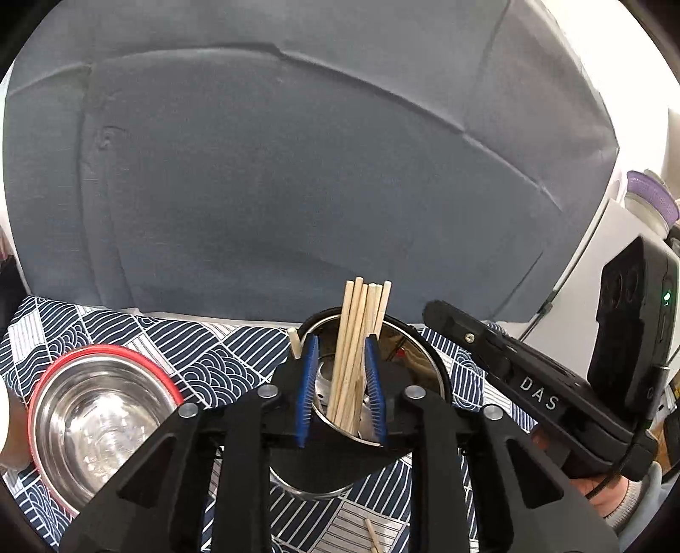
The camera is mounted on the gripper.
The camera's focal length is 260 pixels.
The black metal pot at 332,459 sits 124 mm from the camera.
